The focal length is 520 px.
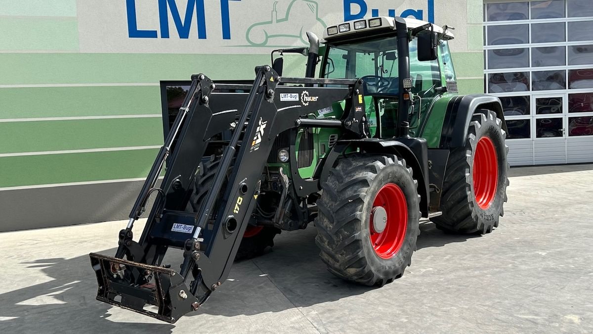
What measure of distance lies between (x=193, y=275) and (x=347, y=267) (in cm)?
134

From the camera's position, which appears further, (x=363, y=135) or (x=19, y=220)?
(x=19, y=220)

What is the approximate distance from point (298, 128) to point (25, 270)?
3.54 meters

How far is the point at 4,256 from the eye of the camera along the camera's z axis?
649cm

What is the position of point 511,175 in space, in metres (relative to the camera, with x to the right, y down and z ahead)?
(4.70, 0.18, 11.27)

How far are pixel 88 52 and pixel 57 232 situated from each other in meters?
2.84

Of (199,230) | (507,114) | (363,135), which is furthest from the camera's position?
(507,114)

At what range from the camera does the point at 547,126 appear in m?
12.6

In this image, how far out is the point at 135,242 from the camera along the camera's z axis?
4242 mm

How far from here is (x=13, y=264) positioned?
240 inches

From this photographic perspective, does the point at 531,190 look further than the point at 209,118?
Yes

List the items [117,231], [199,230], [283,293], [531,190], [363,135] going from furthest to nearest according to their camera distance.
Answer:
[531,190] > [117,231] > [363,135] > [283,293] > [199,230]

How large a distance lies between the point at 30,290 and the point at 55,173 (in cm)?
348

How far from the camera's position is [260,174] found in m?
4.38

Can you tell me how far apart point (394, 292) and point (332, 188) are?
1.05 m

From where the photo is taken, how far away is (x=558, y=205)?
7848 millimetres

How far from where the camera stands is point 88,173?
27.2ft

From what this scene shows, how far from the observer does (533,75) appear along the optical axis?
12.6 meters

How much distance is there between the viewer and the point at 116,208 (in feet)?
27.9

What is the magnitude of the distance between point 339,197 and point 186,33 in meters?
5.45

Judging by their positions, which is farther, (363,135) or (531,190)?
(531,190)

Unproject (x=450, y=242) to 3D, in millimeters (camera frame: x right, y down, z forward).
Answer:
(1815, 886, 6090)

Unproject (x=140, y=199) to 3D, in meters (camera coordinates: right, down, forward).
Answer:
(-1.29, 0.27, 4.26)
